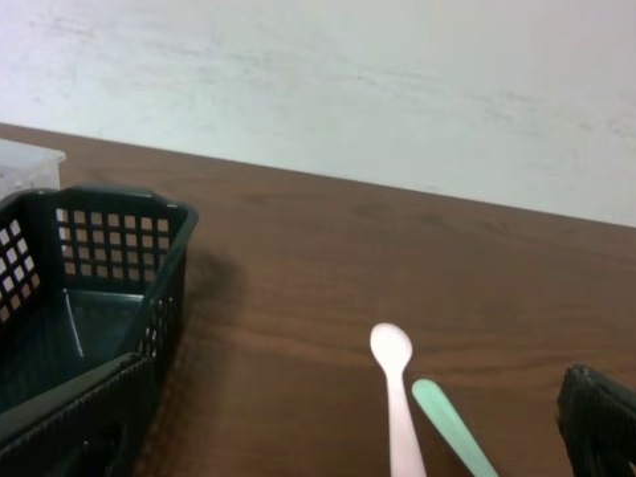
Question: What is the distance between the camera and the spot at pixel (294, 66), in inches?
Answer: 21.4 in

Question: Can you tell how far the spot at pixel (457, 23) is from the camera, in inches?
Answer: 19.3 in

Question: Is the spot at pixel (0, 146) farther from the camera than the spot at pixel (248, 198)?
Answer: No

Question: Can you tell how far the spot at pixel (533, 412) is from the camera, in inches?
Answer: 11.8 in

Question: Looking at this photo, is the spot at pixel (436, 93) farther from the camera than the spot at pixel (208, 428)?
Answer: Yes

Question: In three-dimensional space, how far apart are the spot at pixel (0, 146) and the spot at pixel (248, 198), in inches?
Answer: 9.5 in

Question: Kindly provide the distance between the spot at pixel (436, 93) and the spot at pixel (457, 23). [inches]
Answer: 3.3 in

